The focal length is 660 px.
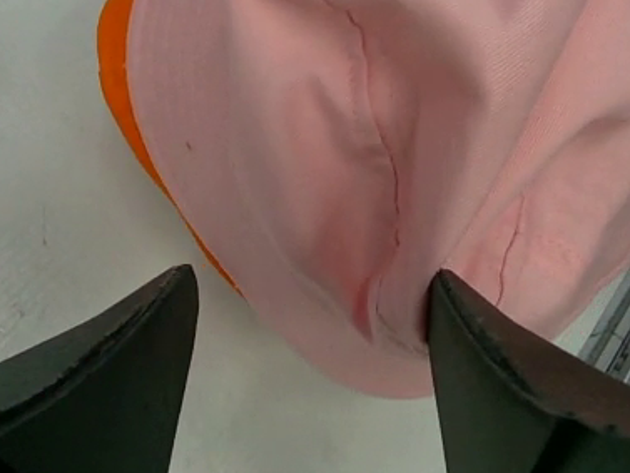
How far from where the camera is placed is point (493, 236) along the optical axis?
0.541ft

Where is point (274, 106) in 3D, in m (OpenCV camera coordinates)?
(-0.010, -0.032, 0.161)

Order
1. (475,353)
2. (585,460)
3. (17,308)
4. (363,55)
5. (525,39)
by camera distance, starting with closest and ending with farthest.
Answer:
1. (585,460)
2. (475,353)
3. (525,39)
4. (363,55)
5. (17,308)

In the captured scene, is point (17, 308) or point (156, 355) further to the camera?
point (17, 308)

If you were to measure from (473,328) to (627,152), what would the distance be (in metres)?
0.103

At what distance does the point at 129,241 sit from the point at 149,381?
0.247 meters

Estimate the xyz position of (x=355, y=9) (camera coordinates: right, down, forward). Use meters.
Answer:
(0.009, -0.051, 0.145)

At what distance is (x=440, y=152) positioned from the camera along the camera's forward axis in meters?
0.143

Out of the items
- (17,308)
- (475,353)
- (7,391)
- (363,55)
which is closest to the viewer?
(7,391)

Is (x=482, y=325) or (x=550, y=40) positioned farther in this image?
(x=550, y=40)

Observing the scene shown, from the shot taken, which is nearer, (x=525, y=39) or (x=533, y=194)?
(x=525, y=39)

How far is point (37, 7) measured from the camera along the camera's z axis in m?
0.358

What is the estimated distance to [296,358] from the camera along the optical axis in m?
0.374

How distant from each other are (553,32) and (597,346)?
1.260 ft

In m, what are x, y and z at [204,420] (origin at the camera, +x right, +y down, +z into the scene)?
(-0.057, 0.095, 0.348)

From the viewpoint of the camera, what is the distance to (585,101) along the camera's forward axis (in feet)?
0.517

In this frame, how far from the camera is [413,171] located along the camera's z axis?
151 millimetres

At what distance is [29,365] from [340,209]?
0.093 m

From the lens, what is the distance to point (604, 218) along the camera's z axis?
0.183 meters

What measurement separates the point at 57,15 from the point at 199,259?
156 millimetres

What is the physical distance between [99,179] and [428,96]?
0.250 meters

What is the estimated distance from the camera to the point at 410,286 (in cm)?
15.1

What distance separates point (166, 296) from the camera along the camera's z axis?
0.125m
